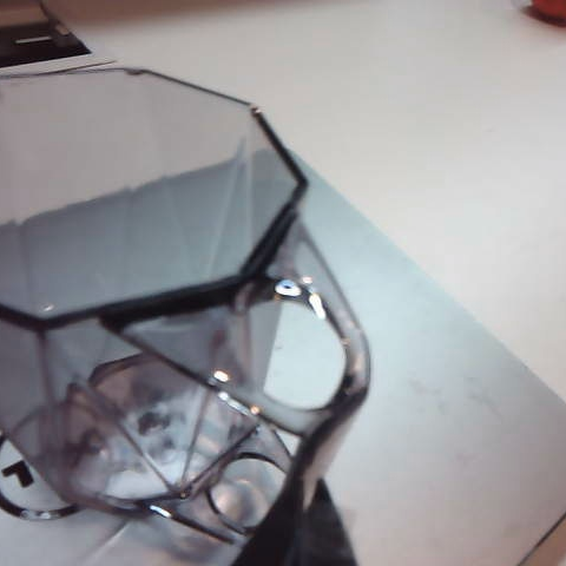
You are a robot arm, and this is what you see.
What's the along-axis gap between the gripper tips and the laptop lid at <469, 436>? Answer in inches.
3.3 inches

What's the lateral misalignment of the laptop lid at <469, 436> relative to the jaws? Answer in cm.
Right by 4.9 centimetres

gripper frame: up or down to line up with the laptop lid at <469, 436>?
Down

